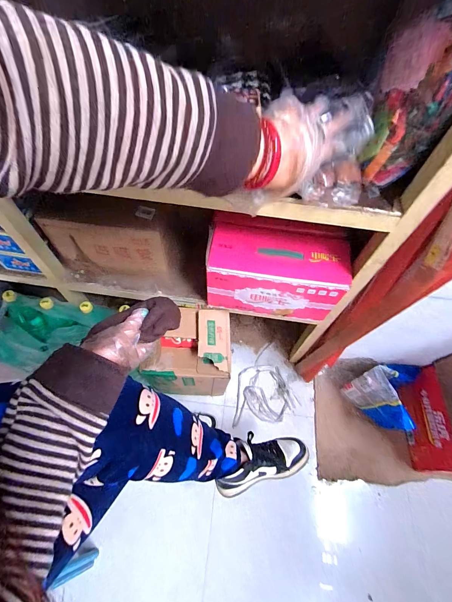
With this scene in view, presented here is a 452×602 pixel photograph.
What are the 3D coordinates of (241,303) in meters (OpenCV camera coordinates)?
(0.039, 0.012, 0.683)

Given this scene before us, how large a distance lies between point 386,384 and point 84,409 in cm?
79.6

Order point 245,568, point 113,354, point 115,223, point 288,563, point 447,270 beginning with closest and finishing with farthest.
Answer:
point 113,354, point 447,270, point 115,223, point 288,563, point 245,568

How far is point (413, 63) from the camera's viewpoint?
36.8cm

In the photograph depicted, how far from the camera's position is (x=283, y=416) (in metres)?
0.91

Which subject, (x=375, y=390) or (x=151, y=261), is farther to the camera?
(x=375, y=390)

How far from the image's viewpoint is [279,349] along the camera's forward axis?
104.4 centimetres

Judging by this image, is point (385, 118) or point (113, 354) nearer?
point (113, 354)

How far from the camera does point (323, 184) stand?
410 millimetres

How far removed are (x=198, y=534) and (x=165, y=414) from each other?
67.4 centimetres

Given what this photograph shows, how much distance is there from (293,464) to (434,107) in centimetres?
68.7

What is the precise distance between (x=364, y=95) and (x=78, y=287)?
2.470 feet

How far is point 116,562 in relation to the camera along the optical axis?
2.423 ft

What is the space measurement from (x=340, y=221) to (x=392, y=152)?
111 mm

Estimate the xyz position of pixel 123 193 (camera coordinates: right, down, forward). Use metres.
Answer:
(-0.164, -0.167, 0.452)

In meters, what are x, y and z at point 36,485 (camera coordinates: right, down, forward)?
(-0.190, 0.186, 0.259)

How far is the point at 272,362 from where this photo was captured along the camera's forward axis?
39.84 inches

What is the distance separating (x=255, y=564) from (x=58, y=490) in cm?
101.2

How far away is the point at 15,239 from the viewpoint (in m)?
0.66

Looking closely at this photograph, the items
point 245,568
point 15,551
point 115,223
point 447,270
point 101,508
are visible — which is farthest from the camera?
point 245,568

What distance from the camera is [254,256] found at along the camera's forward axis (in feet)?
1.97

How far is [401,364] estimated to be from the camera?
2.930 feet

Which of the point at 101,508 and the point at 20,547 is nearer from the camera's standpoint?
the point at 20,547
